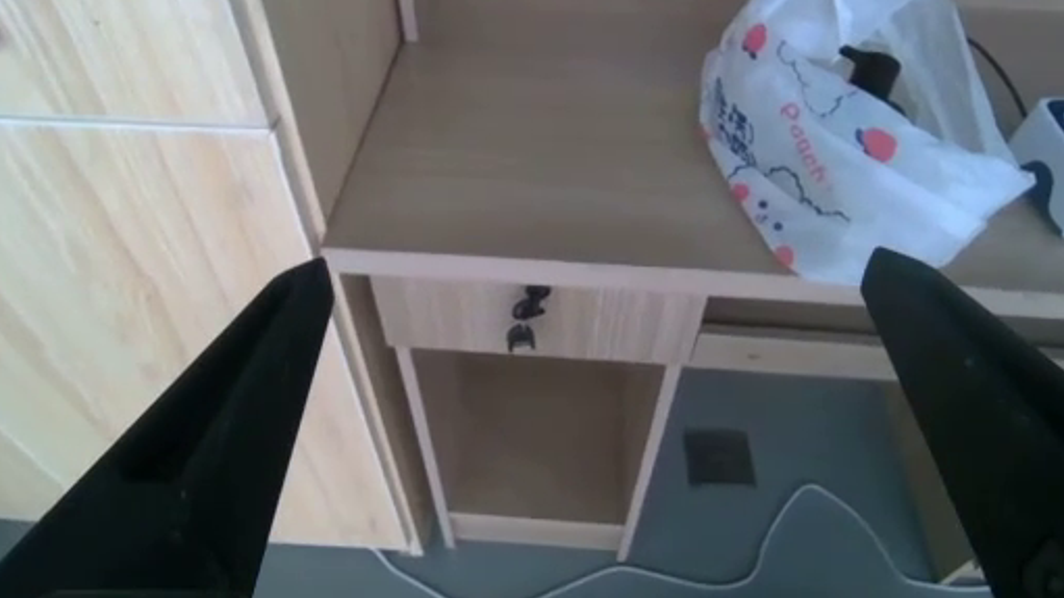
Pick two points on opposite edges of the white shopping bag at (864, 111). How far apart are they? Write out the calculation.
Actual size: about 22.2 cm
Endpoints: (724, 174), (973, 64)
Size in the image = sqrt((973 - 724)^2 + (174 - 64)^2) = 272 px
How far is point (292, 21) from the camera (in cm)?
42.7
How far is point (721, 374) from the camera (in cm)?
114.6
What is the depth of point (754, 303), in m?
0.577
